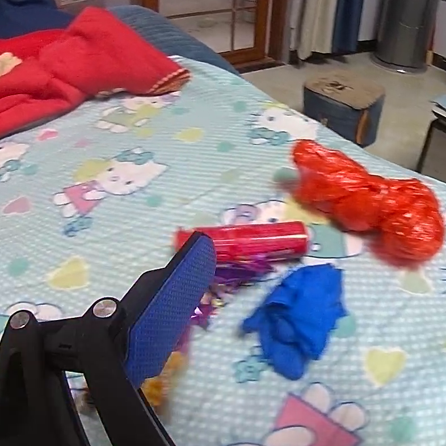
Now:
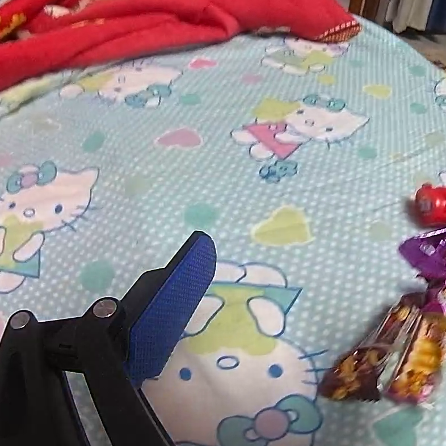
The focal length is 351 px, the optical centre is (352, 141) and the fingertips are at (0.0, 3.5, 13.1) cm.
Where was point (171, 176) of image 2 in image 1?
[5, 237]
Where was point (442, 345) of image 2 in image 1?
[176, 381]
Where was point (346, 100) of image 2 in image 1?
[155, 150]
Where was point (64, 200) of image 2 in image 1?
out of view
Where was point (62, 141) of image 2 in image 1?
out of view
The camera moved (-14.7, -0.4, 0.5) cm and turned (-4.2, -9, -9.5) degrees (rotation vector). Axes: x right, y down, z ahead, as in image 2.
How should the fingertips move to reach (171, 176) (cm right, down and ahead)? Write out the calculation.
In image 1: (5, 237)
Lens distortion: too large to triangulate
Depth by eye ≈ 22.3 cm
Right of the camera ≈ -12.8 cm
Down from the camera ≈ 2.4 cm
Offset = (right, down, depth) - fingertips = (-12.8, 2.4, 22.3) - (0.0, 3.5, 13.1) = (-12.8, -1.1, 9.2) cm
Between the fingers? no
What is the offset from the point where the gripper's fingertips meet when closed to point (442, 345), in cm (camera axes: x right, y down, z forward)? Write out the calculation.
In image 1: (176, 381)
Lens distortion: too large to triangulate
Depth by eye ≈ 15.9 cm
Right of the camera ≈ 4.8 cm
Down from the camera ≈ 10.8 cm
Offset = (right, down, depth) - fingertips = (4.8, 10.8, 15.9) - (0.0, 3.5, 13.1) = (4.8, 7.3, 2.8) cm
Between the fingers? no
